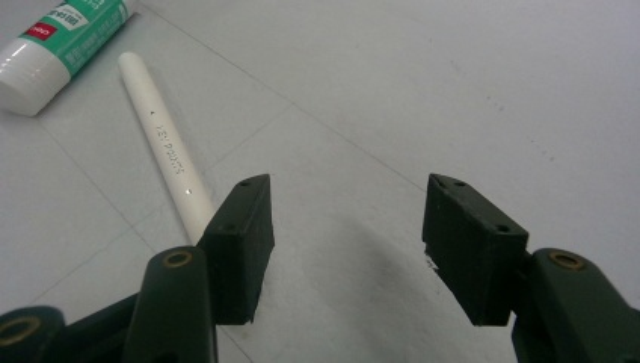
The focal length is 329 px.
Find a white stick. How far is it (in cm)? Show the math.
Location: (162, 142)
Edges: (153, 150), (180, 138)
Span in the image = sqrt((180 - 153)^2 + (150 - 138)^2) = 30 px
Physical span ≈ 1.2 cm
Distance from the camera = focal length * physical span / span in the image = 329 * 1.2 / 30 = 13.2 cm
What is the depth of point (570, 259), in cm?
6.4
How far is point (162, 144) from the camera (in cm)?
13.7
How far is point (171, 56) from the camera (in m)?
0.19
